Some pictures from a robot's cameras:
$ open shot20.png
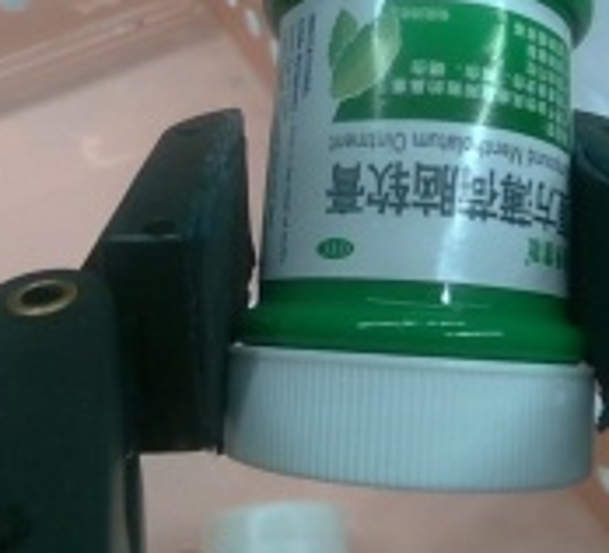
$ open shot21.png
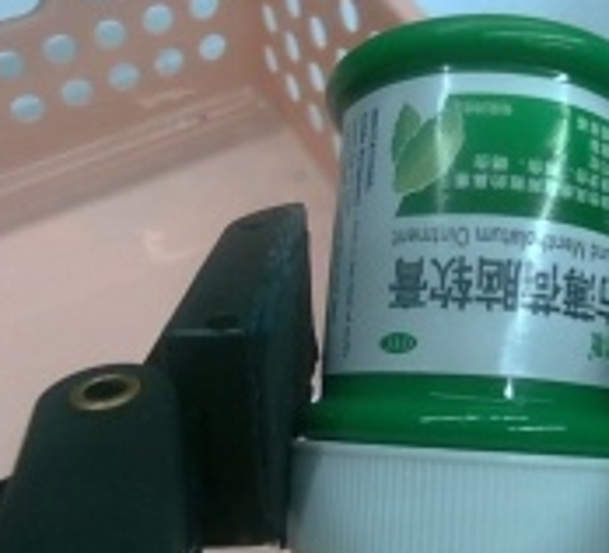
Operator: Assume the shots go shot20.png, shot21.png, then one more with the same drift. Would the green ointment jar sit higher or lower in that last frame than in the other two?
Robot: Lower
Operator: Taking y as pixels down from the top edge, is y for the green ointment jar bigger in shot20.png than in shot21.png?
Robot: No
